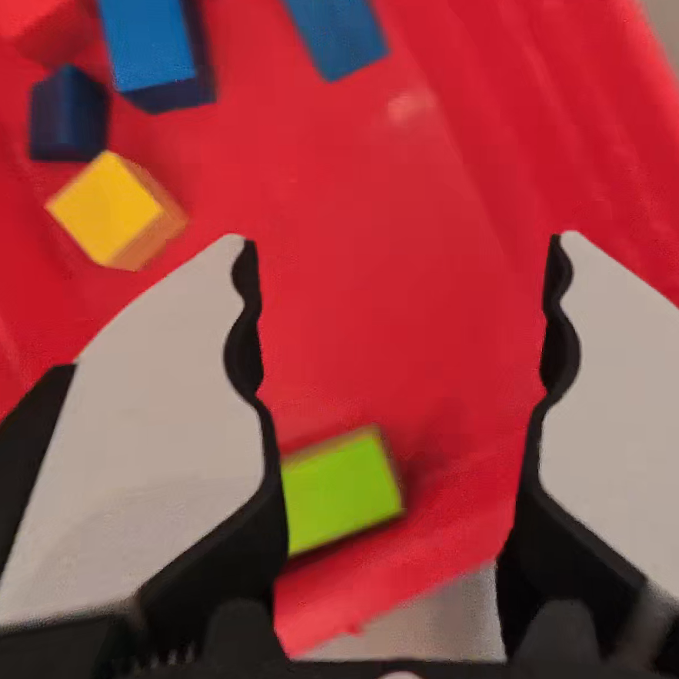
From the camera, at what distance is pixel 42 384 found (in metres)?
0.092

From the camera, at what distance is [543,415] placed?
80 millimetres

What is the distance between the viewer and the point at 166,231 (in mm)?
242

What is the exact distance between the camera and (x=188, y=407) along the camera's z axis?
8.6 centimetres

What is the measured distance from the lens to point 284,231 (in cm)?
25.1

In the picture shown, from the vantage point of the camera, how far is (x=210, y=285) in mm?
109

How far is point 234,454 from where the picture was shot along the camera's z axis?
80 millimetres

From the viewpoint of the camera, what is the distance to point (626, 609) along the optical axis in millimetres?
64

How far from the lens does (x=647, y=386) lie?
3.24 inches
